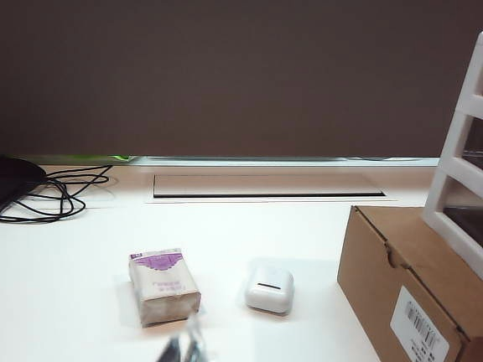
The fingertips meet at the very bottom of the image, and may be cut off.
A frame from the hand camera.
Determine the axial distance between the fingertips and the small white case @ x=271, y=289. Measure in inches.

7.8 in from the fingertips.

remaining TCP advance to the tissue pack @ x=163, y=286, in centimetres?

Around 18.5 cm to go.

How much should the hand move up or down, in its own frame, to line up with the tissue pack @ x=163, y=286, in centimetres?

Move 14.2 cm down.

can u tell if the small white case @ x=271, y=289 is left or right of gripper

That's right.

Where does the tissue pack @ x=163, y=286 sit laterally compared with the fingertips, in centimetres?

It's 4.3 cm left.

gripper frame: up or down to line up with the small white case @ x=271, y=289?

Shift down.

